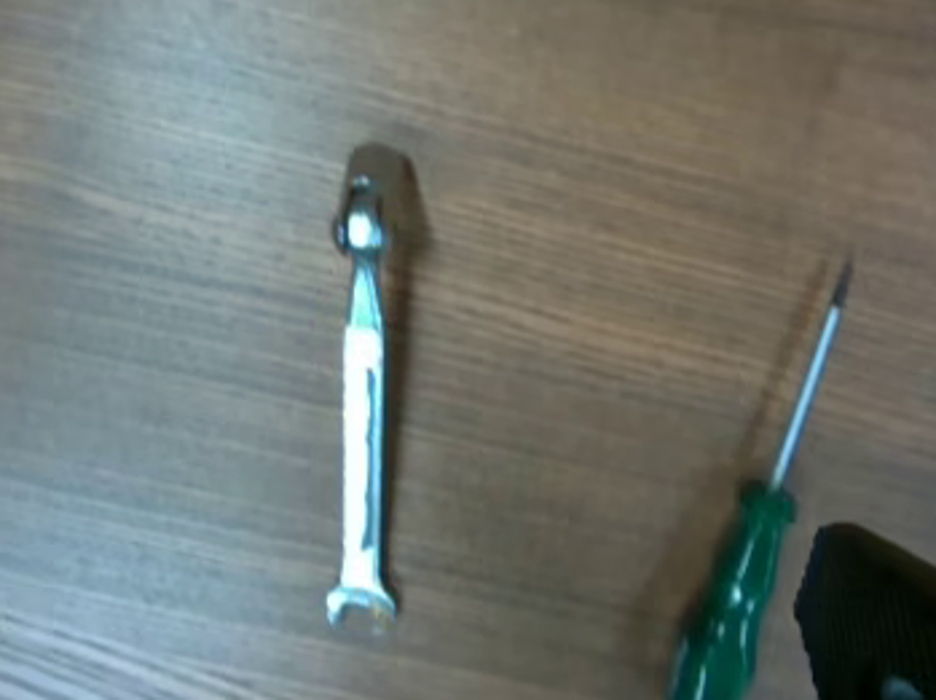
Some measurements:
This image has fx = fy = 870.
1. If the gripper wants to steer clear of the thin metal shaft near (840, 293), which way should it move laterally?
Left.
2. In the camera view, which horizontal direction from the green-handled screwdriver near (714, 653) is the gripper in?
Left.
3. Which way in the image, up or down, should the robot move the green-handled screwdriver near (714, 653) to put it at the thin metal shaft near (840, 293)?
Up.
